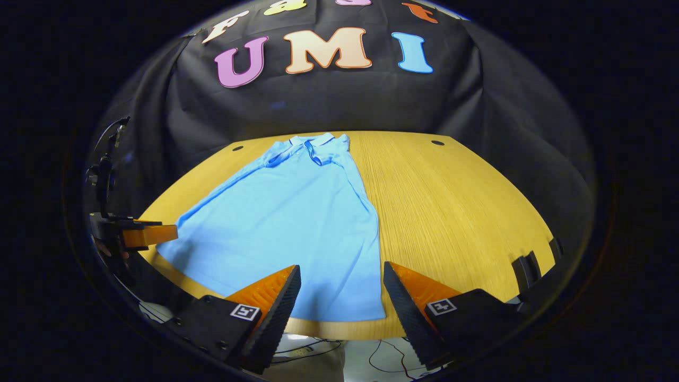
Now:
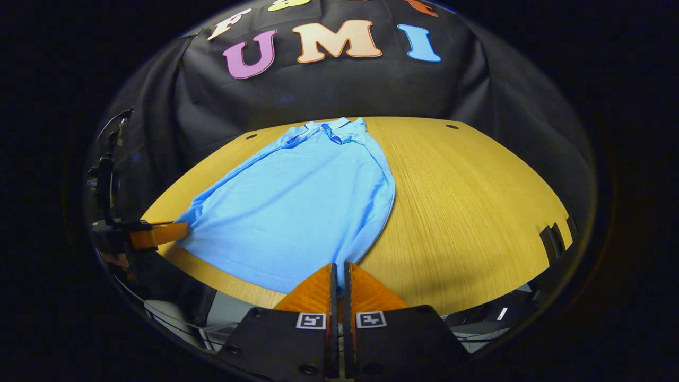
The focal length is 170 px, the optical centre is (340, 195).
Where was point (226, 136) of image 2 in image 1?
[214, 145]
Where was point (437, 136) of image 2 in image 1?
[420, 154]
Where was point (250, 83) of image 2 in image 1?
[238, 92]
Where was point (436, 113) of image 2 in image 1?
[424, 127]
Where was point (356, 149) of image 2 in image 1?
[335, 172]
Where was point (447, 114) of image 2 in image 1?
[435, 128]
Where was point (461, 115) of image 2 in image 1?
[449, 129]
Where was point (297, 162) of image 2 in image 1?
[278, 184]
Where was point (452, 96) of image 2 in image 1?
[441, 109]
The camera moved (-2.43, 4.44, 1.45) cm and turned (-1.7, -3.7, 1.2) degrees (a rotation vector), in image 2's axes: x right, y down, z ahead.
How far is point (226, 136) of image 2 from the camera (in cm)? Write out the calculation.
Same point in image 1: (214, 145)
Lens distortion: too large to triangulate
Depth by eye ≈ 69.7 cm
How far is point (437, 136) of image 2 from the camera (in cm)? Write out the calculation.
Same point in image 1: (420, 154)
Lens distortion: too large to triangulate
Depth by eye ≈ 41.4 cm
